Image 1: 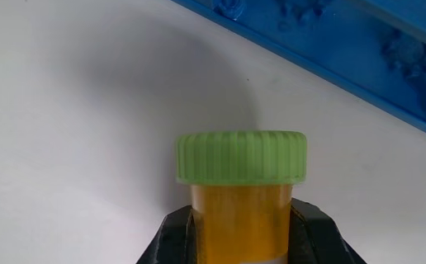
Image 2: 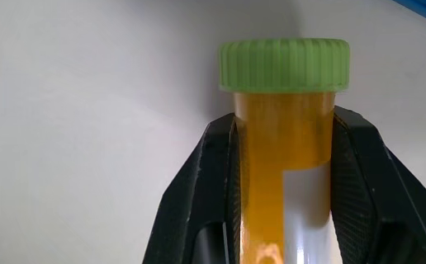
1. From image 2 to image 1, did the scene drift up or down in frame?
down
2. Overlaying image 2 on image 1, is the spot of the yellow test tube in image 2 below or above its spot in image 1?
above
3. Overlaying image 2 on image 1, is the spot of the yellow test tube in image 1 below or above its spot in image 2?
below
